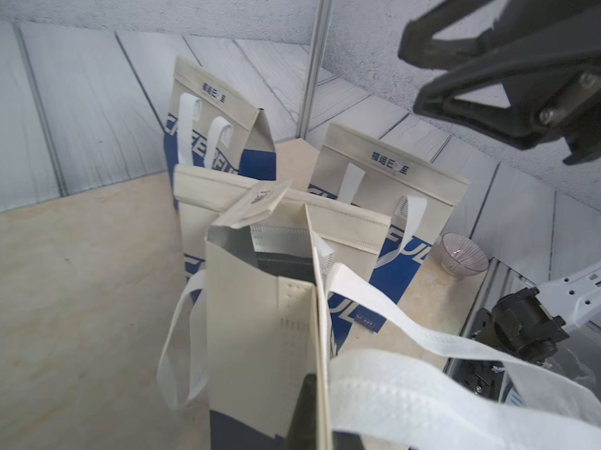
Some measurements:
* **point (144, 40) distance from viewpoint:** 50.5 cm
* **lens-to-point (202, 16) distance:** 55.2 cm
* **point (18, 197) depth:** 46.1 cm
* **Euclidean distance point (18, 197) to point (483, 235):** 99.7 cm
* **point (67, 263) distance to camera:** 39.7 cm
* **distance from point (67, 263) to point (332, 194):** 40.8 cm
